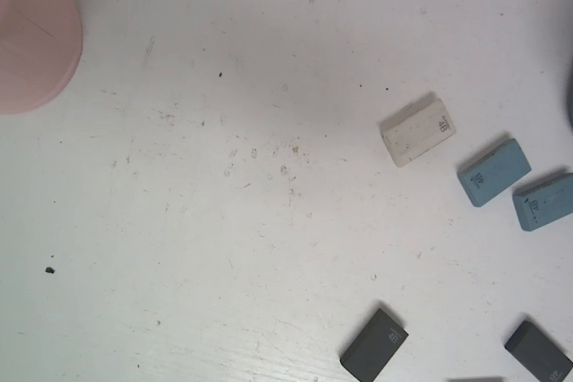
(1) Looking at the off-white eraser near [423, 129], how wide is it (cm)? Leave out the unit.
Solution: 2.5
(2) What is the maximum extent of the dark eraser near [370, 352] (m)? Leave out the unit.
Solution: 0.043
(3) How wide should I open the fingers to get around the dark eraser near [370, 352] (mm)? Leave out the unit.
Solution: 26
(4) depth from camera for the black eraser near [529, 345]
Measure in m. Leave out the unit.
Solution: 0.253
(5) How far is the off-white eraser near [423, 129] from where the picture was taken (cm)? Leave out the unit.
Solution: 23.6
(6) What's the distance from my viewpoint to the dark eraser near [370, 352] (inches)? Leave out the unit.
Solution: 9.5
